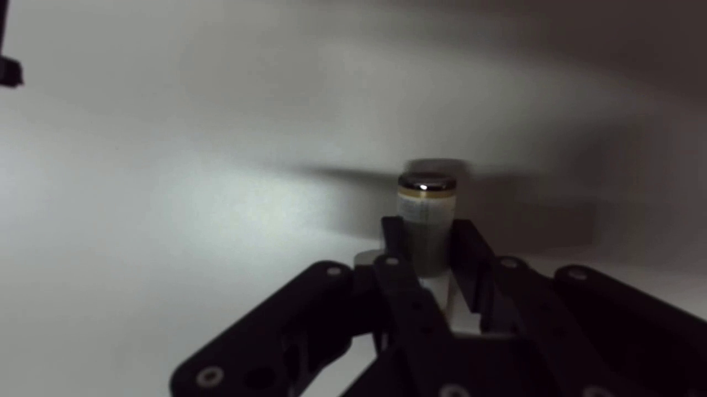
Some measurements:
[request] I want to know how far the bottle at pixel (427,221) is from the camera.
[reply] 15.8 cm
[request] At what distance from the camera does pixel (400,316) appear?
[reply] 9.4 cm
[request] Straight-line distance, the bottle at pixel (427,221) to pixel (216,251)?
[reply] 10.9 cm
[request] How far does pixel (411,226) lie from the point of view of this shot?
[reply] 16.0 cm
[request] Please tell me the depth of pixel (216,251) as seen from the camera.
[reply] 20.3 cm
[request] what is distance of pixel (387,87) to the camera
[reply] 18.2 cm
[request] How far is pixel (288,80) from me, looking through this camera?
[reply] 18.5 cm
